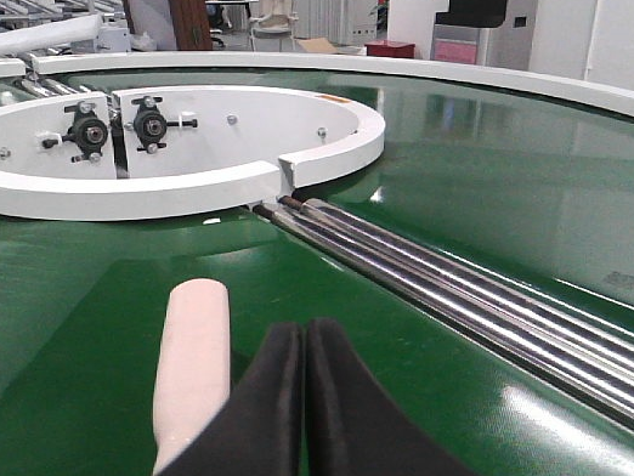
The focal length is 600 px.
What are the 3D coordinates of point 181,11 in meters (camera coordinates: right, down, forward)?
(-0.463, -0.778, 2.018)

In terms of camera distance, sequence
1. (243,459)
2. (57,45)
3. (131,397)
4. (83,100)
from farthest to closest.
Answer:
(57,45) → (83,100) → (131,397) → (243,459)

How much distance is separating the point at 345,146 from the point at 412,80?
80.5cm

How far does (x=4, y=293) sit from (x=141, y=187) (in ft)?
0.580

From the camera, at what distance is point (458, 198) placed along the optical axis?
2.342 feet

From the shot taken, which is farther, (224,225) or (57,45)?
(57,45)

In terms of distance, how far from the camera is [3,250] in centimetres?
55.8

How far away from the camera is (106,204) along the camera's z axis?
23.86 inches

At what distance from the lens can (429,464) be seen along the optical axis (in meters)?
0.071

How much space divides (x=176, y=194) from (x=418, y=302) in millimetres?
281

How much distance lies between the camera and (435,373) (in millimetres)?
400

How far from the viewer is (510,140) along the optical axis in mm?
966

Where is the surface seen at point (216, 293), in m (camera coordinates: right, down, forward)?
(-0.063, 0.035, 0.375)

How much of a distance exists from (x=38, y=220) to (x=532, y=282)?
488 millimetres

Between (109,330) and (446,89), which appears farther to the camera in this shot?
(446,89)

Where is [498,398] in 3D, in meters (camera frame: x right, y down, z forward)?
(0.112, 0.099, 0.379)

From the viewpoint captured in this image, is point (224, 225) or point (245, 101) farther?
point (245, 101)

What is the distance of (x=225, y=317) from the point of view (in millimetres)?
356

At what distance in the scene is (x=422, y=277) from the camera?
524 millimetres

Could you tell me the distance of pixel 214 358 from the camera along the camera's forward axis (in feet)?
1.023

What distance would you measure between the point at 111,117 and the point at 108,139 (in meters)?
0.042

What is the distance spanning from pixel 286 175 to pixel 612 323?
0.372 m

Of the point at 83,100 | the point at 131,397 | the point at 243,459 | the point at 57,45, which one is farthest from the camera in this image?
the point at 57,45
